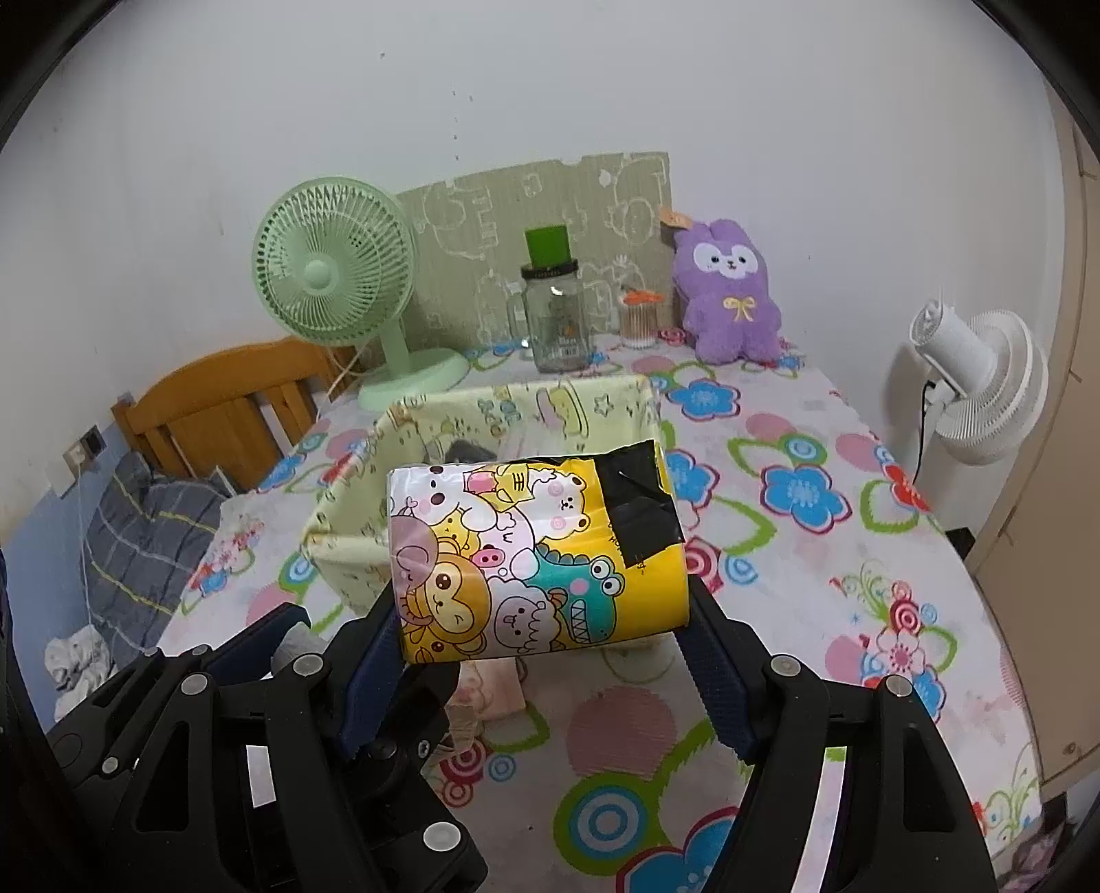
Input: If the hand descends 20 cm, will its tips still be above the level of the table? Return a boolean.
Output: false
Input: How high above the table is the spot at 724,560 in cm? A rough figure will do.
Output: ~0 cm
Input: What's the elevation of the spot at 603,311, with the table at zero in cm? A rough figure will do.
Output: ~3 cm
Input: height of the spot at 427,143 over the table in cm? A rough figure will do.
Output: ~35 cm
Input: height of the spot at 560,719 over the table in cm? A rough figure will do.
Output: ~0 cm
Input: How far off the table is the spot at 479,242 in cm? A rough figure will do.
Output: ~17 cm
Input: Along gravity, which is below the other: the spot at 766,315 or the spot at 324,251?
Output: the spot at 766,315
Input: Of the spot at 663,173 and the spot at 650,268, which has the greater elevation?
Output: the spot at 663,173
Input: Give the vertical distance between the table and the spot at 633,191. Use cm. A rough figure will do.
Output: ~22 cm
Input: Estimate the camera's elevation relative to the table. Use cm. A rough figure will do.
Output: ~23 cm
